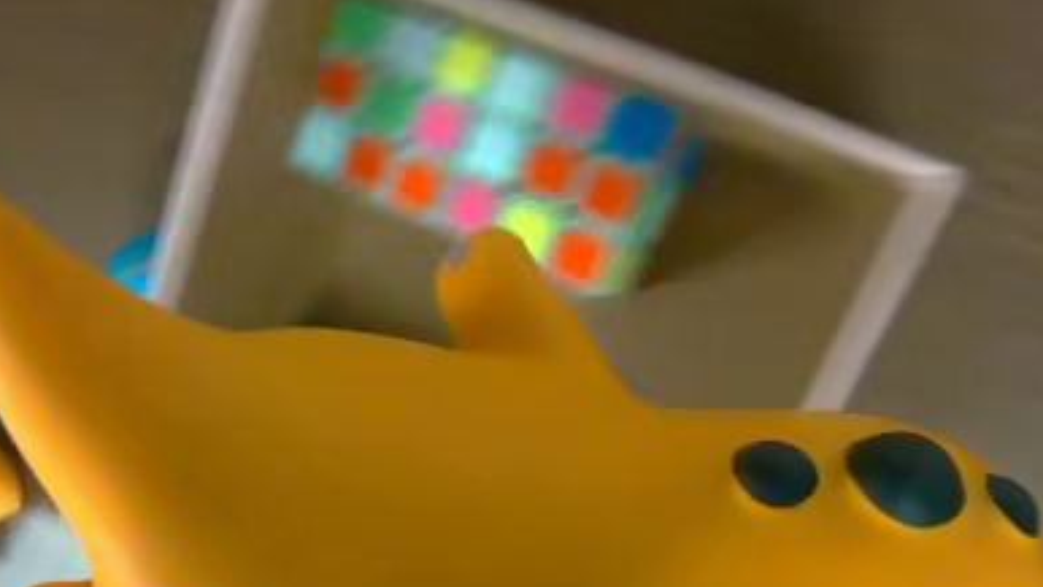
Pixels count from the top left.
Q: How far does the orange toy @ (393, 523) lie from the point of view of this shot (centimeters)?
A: About 9.7 cm
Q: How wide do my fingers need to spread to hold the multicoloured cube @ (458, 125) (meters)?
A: About 0.058 m
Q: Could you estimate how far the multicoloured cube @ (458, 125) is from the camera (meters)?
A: About 0.268 m
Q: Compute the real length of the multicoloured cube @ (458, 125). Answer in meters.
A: About 0.119 m
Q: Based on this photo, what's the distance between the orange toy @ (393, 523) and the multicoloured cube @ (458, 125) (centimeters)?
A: About 19.9 cm
